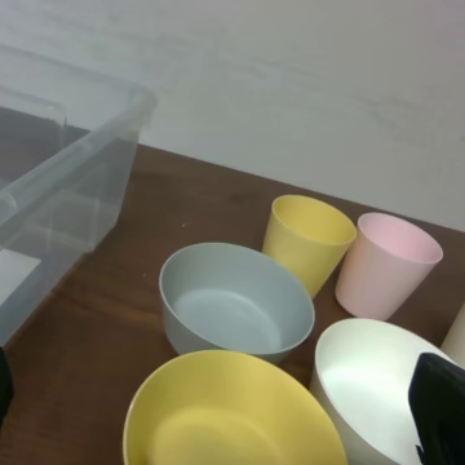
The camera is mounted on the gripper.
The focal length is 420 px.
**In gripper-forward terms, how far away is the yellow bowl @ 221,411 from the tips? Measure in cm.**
Roughly 12.5 cm ahead of the tips.

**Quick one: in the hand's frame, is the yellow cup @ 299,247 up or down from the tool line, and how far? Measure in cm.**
Go 8.2 cm down.

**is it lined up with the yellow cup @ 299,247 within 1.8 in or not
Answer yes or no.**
No

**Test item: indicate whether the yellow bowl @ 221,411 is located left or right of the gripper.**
Right for the yellow bowl @ 221,411.

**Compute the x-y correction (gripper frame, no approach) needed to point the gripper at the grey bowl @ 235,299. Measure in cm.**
The gripper should go 2.6 cm right and 13.7 cm down.

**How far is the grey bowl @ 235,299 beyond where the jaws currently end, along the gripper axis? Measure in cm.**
The grey bowl @ 235,299 is 24.0 cm ahead.

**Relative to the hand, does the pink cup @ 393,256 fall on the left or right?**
Right, as far as I can tell.

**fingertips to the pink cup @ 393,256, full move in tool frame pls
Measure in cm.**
The hand-frame displacement from the fingertips to the pink cup @ 393,256 is 15.3 cm right, 8.9 cm down and 23.1 cm forward.

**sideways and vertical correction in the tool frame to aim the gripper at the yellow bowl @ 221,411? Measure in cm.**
Shift 1.0 cm right and 14.7 cm down.

